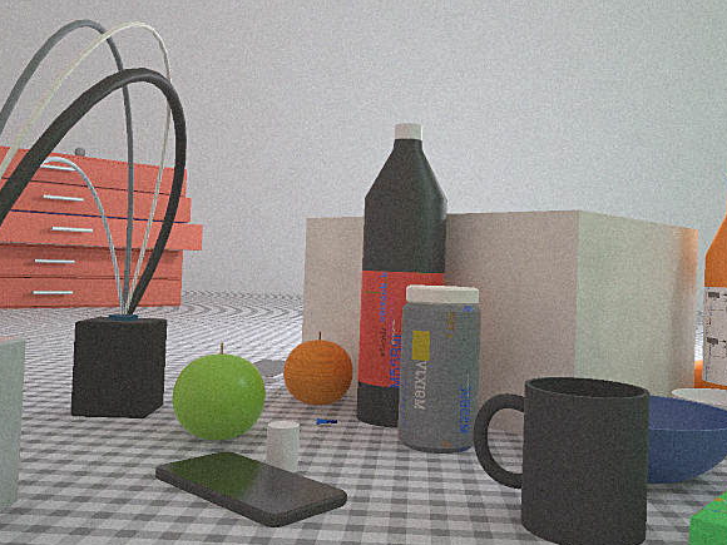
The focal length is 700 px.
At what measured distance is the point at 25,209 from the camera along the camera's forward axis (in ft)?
6.375

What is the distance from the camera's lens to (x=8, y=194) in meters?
0.427

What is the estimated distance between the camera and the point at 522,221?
68.8cm

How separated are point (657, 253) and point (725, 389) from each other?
0.562ft

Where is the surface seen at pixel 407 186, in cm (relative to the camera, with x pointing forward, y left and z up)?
(70.0, -4.5, 8.8)

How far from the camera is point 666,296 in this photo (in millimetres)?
787

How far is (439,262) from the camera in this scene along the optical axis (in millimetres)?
713

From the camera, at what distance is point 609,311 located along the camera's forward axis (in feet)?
2.266

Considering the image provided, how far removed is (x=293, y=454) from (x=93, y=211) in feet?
5.634

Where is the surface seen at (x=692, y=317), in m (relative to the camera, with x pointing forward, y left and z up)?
(0.844, -0.406, -0.056)

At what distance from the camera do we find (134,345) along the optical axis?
70.6 centimetres

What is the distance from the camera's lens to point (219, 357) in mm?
627

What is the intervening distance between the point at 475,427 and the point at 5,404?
29.9cm

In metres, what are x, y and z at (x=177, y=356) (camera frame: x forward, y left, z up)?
(1.152, 0.302, -0.136)

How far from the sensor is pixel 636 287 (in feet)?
2.400
